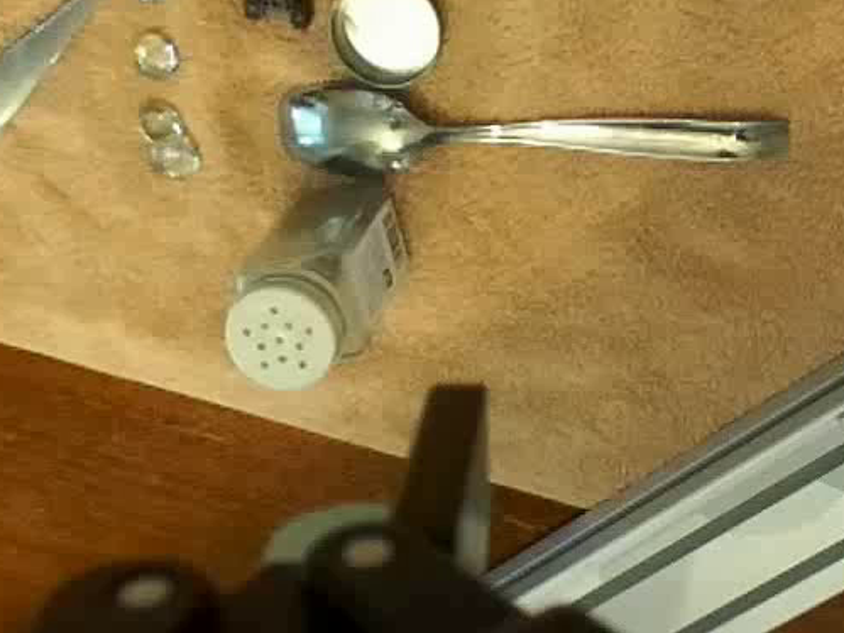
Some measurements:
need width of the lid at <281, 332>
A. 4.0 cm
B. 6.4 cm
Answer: A. 4.0 cm
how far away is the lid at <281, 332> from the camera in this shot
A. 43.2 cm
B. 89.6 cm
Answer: A. 43.2 cm
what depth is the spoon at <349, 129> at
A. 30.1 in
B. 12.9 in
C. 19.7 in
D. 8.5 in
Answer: C. 19.7 in
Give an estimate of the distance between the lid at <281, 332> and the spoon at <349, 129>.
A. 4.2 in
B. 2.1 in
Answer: A. 4.2 in
